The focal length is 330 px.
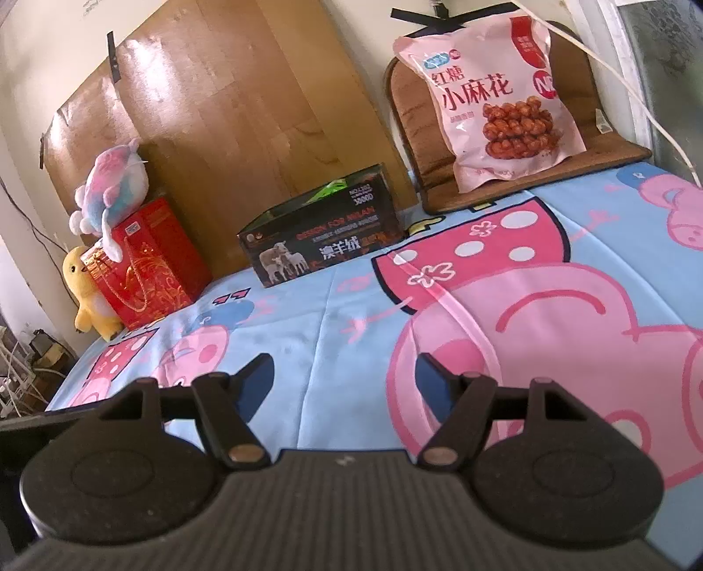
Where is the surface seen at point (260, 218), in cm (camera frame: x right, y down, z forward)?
(-12.8, -10.0, 47.8)

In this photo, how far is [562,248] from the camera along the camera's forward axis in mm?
225

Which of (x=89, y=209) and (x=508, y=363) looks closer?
(x=508, y=363)

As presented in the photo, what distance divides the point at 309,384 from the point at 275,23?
1.616 ft

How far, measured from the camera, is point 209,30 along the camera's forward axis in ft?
1.233

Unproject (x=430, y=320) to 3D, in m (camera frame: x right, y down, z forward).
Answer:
(0.062, 0.026, 0.232)

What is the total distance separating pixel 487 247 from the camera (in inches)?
10.90

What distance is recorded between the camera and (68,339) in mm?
621

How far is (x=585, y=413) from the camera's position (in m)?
0.062

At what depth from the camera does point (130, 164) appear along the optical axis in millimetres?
447

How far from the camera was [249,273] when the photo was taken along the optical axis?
1.716ft

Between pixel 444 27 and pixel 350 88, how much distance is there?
0.181 metres

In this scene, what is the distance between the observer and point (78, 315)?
0.533 metres

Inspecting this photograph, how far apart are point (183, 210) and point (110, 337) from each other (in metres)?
0.328

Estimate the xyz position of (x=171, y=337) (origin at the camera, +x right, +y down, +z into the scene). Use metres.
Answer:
(-0.256, 0.077, 0.431)

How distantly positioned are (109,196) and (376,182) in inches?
16.37

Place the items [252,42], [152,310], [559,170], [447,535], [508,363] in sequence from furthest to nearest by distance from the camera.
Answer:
[152,310], [252,42], [559,170], [508,363], [447,535]

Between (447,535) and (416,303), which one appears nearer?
(447,535)

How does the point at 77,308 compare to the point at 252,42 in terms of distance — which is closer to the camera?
the point at 252,42

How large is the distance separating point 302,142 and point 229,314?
0.933 ft

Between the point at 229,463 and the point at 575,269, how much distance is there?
0.802 ft

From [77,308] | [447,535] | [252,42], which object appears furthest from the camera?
[77,308]

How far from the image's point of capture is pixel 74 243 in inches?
24.38
